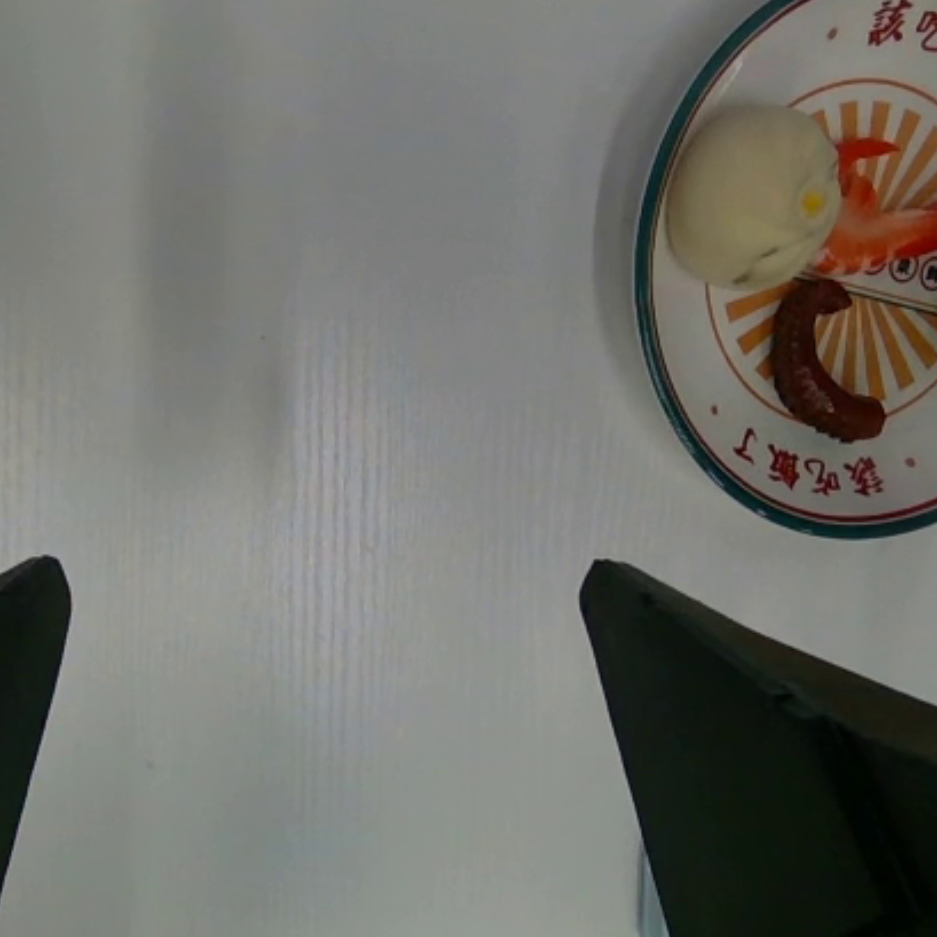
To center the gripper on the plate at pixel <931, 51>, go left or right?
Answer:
right
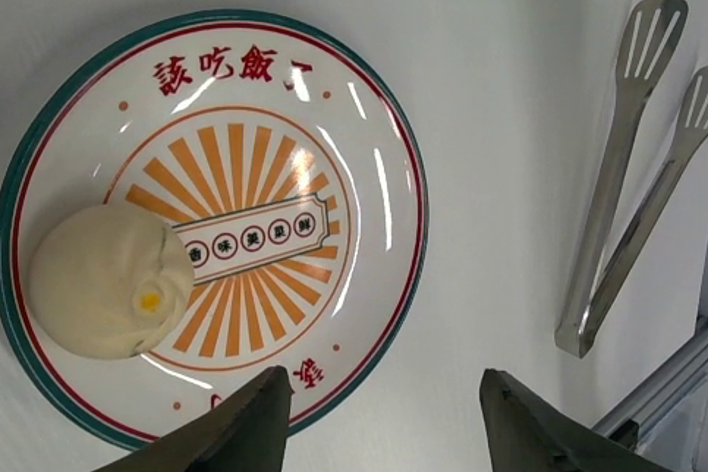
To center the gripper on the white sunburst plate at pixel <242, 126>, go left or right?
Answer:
left
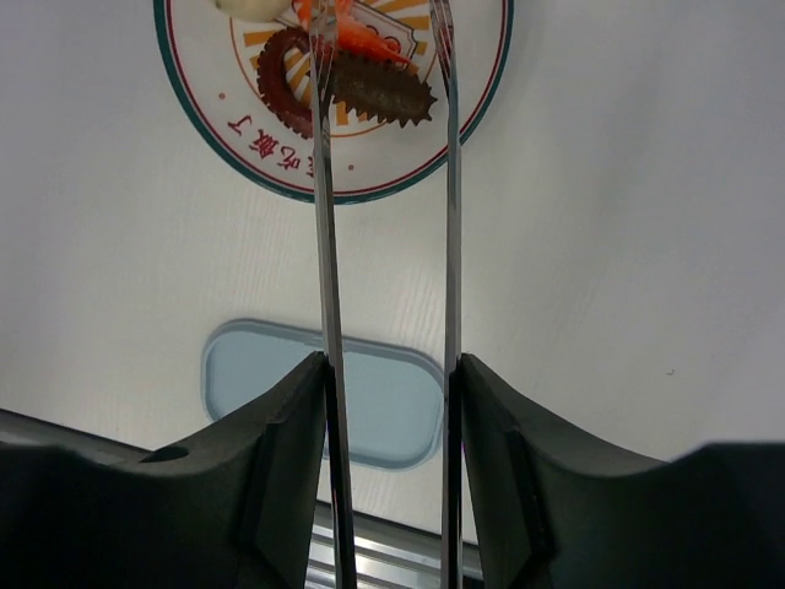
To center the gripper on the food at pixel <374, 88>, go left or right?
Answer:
left
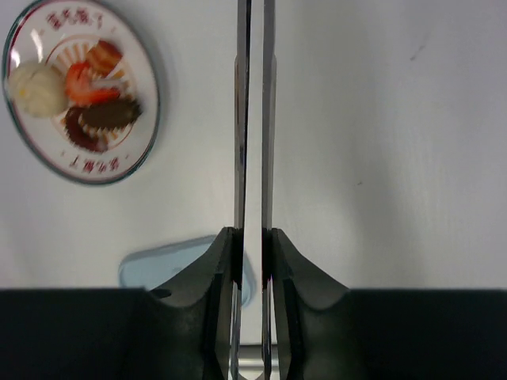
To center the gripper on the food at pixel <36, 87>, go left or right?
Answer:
left
